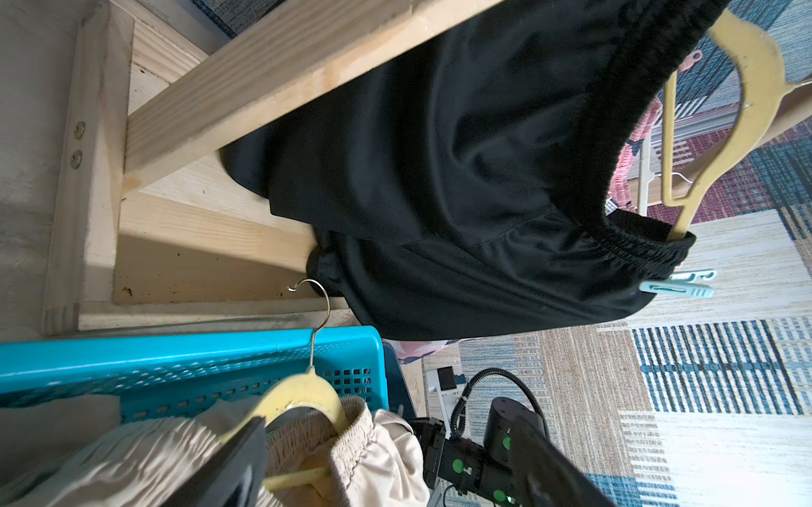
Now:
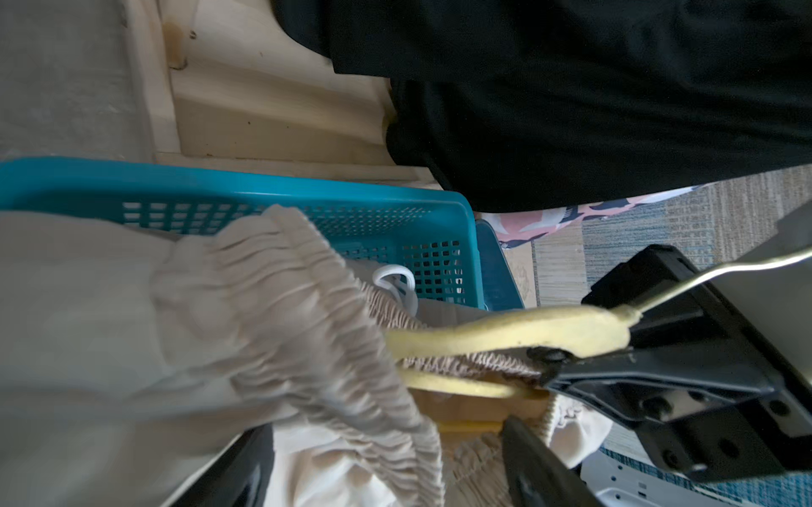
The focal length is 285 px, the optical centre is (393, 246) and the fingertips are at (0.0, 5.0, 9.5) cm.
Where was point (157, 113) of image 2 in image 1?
[93, 259]
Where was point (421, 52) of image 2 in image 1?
[349, 217]
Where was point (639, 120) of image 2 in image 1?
[491, 288]
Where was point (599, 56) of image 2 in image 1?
[468, 251]
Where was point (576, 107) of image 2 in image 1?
[454, 273]
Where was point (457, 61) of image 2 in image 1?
[376, 229]
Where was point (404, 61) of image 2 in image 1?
[334, 220]
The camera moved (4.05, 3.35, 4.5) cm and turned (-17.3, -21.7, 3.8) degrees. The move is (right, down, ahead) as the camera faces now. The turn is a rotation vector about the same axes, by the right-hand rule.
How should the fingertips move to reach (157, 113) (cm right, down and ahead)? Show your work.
Match in image 1: (93, 259)
Lens distortion: small
With the camera's turn undone = (93, 259) rotated by (17.3, 21.7, -3.8) degrees = (257, 191)
Shift in x = 257 - 157 = 100 px
Pixels from centre = 257 - 393 = -136 px
Depth = (focal length · move right - pixels from centre · move ahead) / shift = (285 · 4.05 - (-136) · 4.5) / 100 = (1154.25 - (-612)) / 100 = 1766.25 / 100 = 17.7 cm
Right of the camera ≈ -14.7 cm
Down from the camera ≈ -7.7 cm
From the fingertips = (right, down, depth) - fingertips = (-14.7, -7.7, 17.7) - (0.0, 5.0, 9.5) = (-14.7, -12.7, 8.2) cm
If I closed now, would that point be between the fingertips? no
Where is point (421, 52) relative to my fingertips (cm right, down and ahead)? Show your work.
Match in image 1: (349, 217)
Lens distortion: small, but non-square pixels can throw off triangulation
Depth by eye ≈ 24.2 cm
Right of the camera ≈ 2.5 cm
Down from the camera ≈ -15.5 cm
From the fingertips = (right, down, depth) - fingertips = (2.5, -15.5, 24.2) - (0.0, 5.0, 9.5) = (2.5, -20.5, 14.7) cm
If I closed now, would that point be between the fingertips? no
